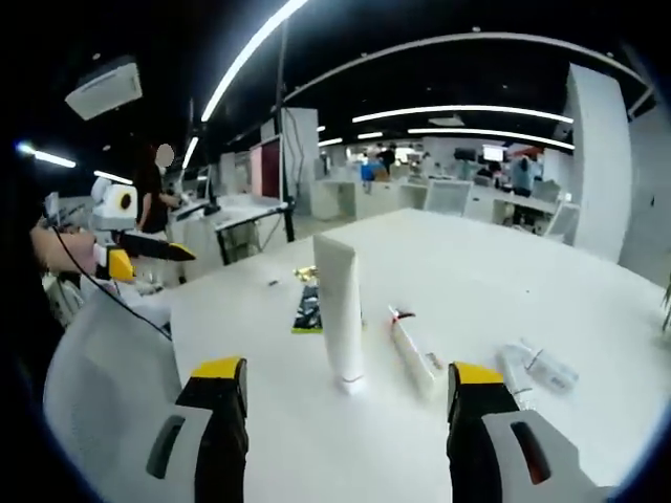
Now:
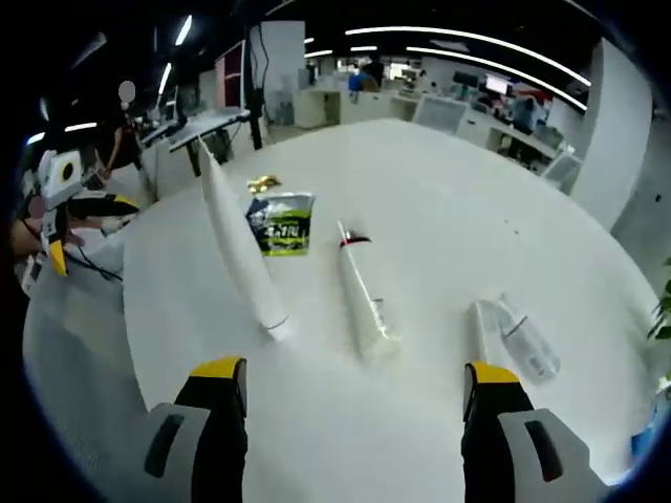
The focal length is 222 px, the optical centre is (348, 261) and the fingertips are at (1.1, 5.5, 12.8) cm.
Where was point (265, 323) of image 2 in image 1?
[349, 374]
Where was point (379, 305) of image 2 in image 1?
[431, 357]
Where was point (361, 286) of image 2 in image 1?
[413, 347]
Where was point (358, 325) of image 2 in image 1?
[416, 377]
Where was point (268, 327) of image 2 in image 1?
[348, 380]
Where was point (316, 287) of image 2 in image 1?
[376, 355]
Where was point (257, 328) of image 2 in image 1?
[330, 386]
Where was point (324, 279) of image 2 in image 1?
[384, 348]
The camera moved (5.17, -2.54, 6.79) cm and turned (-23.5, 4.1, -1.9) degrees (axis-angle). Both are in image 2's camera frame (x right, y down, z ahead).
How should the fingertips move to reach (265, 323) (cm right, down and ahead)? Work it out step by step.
In image 1: (349, 374)
Lens distortion: too large to triangulate
Estimated depth: about 17.3 cm
Right of the camera: about -7.0 cm
Down from the camera: about 5.2 cm
From the fingertips = (right, down, depth) - fingertips = (-7.0, 5.2, 17.3) - (1.1, 5.5, 12.8) = (-8.1, -0.3, 4.5) cm
Would the fingertips close on that exact spot? no
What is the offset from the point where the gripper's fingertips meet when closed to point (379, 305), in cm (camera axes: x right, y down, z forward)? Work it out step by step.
In image 1: (431, 357)
Lens distortion: too large to triangulate
Estimated depth: about 19.1 cm
Right of the camera = (x - centre x) * depth / focal length = (379 - 348) * 19.1 / 222 = 2.7 cm
Down from the camera = (y - centre y) * depth / focal length = (305 - 261) * 19.1 / 222 = 3.8 cm
From the fingertips = (right, down, depth) - fingertips = (2.7, 3.8, 19.1) - (1.1, 5.5, 12.8) = (1.6, -1.7, 6.3) cm
Would the fingertips close on that exact spot? no
